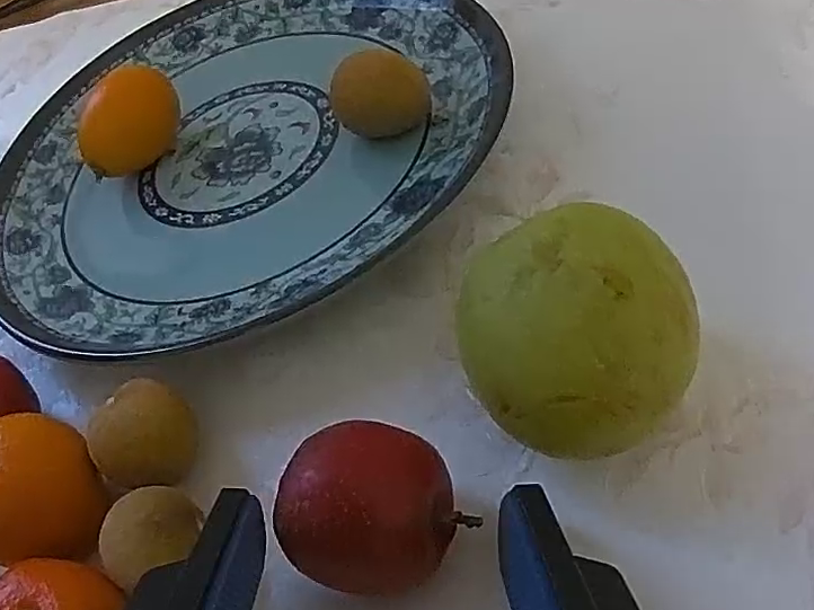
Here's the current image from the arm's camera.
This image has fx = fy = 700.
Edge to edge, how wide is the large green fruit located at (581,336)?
0.042 m
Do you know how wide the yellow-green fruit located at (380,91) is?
0.027 m
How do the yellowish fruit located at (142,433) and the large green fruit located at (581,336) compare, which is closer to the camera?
the large green fruit
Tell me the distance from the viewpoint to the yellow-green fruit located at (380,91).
0.181 m
